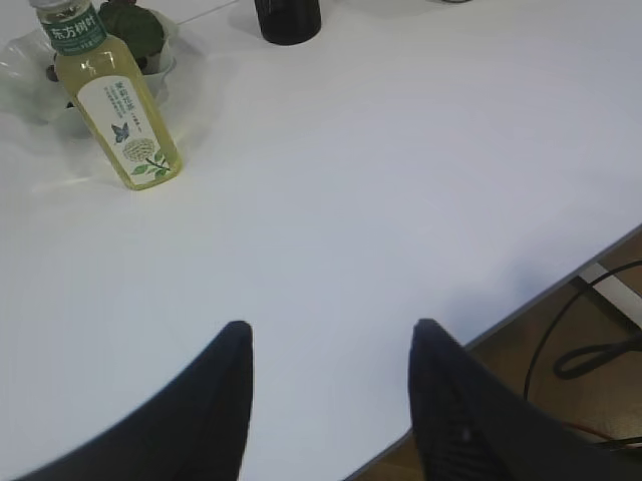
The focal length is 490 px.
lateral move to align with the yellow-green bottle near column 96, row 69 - Left: 18 centimetres
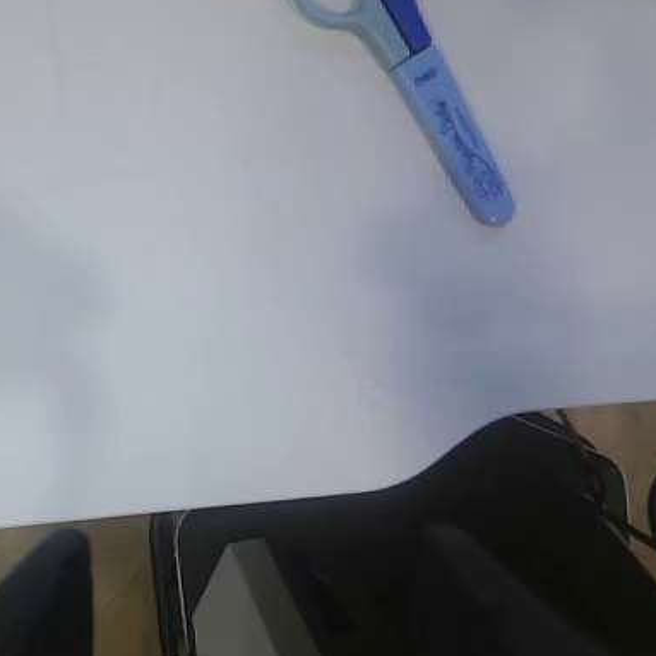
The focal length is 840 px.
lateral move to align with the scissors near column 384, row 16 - Right: 5 centimetres
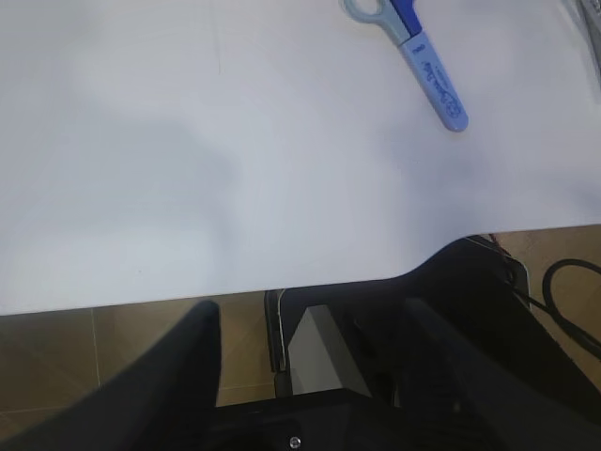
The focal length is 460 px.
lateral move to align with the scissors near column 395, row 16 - Right: 6 centimetres
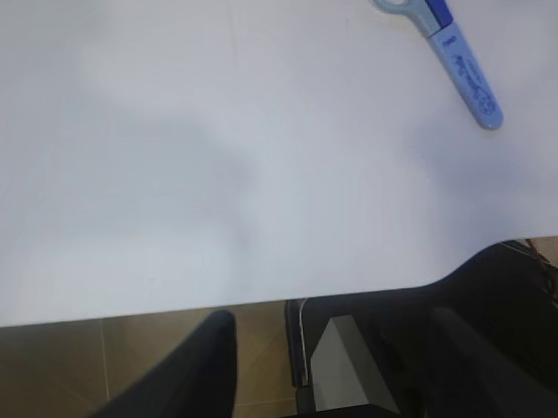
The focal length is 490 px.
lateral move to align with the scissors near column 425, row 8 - Right: 6 centimetres
